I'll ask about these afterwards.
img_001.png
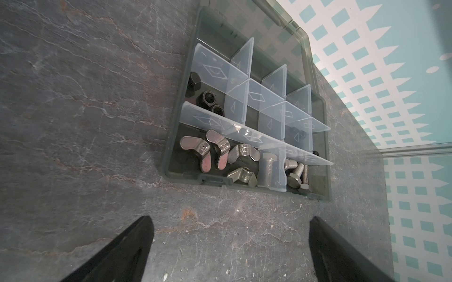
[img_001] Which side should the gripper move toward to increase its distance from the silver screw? left
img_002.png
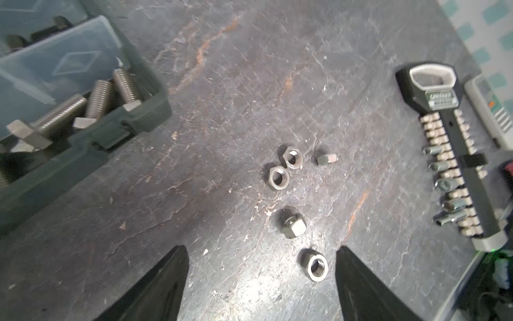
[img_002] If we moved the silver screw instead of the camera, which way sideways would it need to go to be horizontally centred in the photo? right
